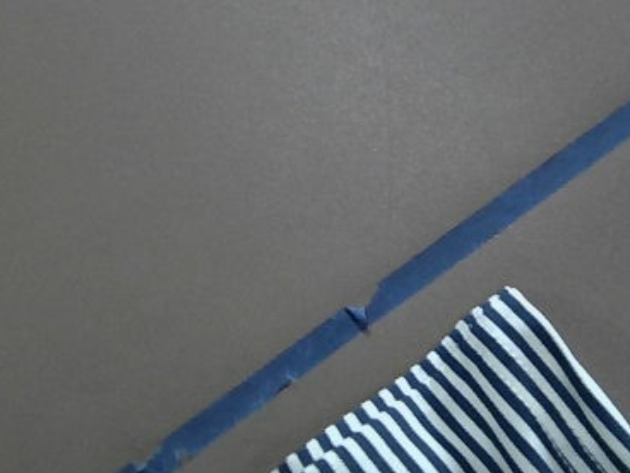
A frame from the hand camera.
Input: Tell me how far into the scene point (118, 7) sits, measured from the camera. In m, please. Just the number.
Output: 0.316
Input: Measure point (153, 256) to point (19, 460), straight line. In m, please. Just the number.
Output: 0.075
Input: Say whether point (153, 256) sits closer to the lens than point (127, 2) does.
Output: yes
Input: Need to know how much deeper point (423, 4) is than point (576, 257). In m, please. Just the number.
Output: 0.052
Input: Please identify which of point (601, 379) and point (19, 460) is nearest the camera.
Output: point (601, 379)
